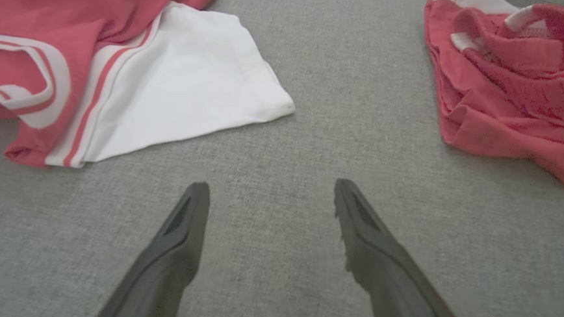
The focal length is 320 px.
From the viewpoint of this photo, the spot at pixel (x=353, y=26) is 25.9 cm away.
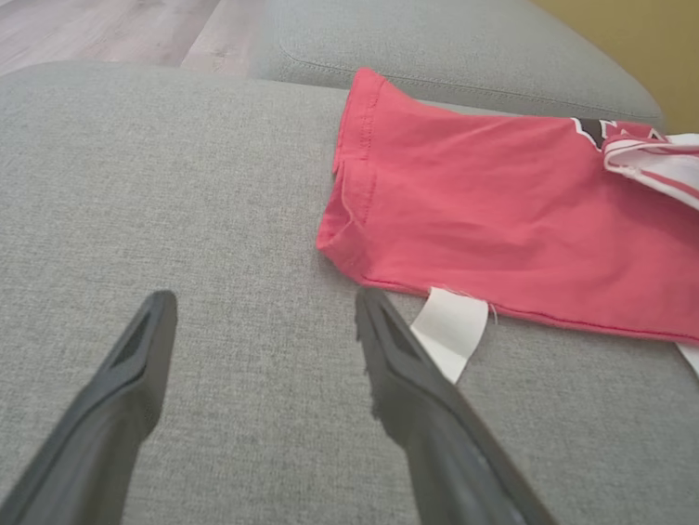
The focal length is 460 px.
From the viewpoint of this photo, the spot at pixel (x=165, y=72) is 36.2 cm away.
